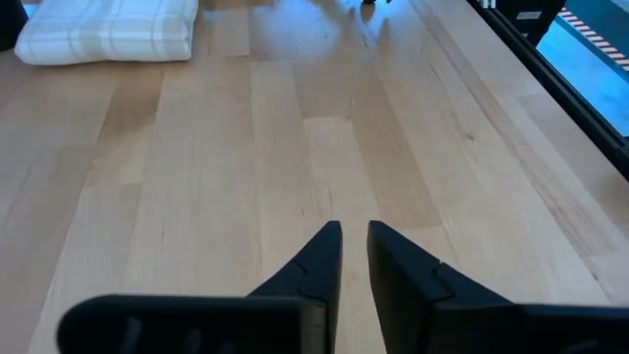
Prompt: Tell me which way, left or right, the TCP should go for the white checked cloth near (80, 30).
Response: left

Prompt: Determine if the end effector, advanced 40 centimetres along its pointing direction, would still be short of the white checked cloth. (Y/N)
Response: N

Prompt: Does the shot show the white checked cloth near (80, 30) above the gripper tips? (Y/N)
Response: Y

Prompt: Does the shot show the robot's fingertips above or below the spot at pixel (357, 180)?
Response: below

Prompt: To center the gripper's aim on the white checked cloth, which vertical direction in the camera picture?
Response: up

